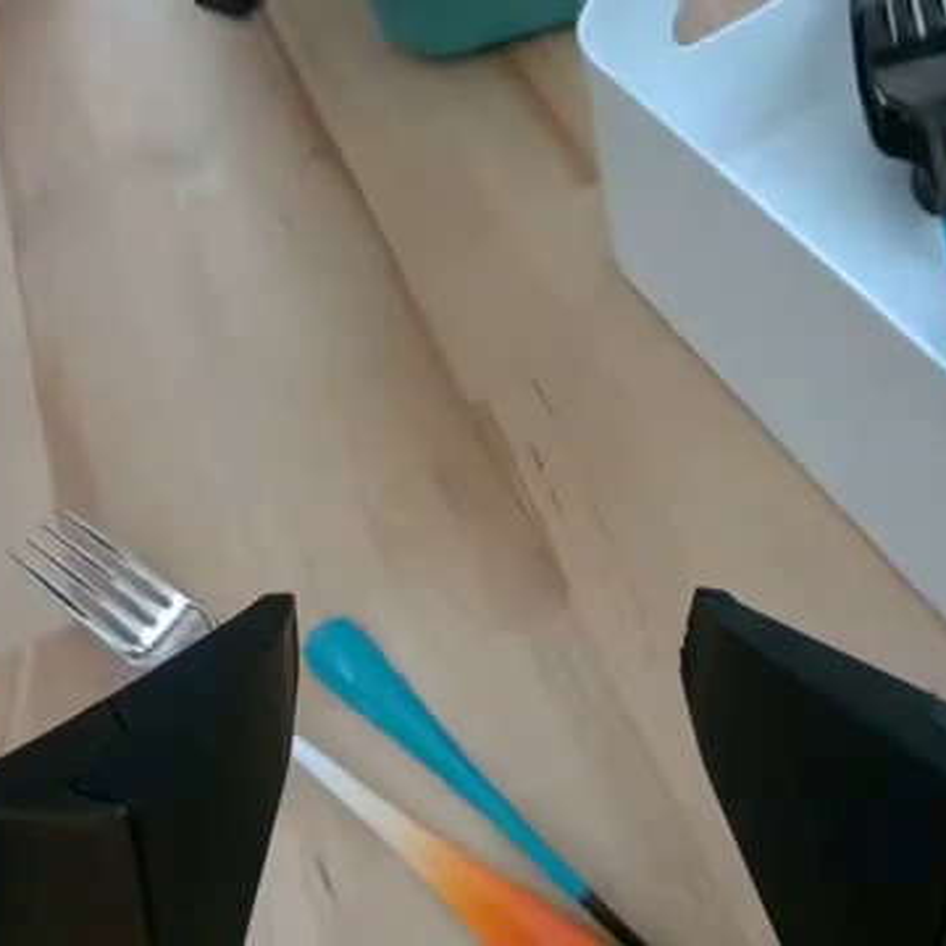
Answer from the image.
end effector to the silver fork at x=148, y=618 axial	5.0 in.
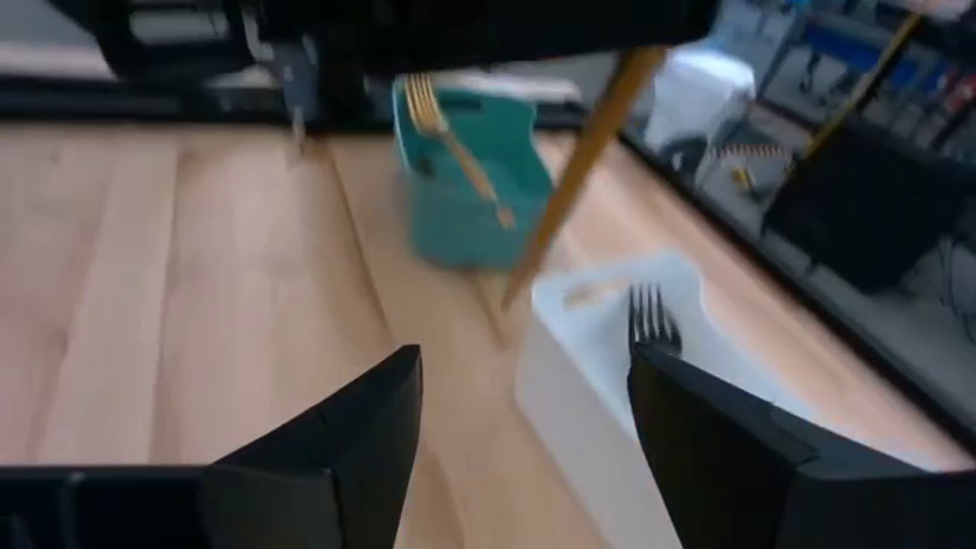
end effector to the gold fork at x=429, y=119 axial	15.8 in.
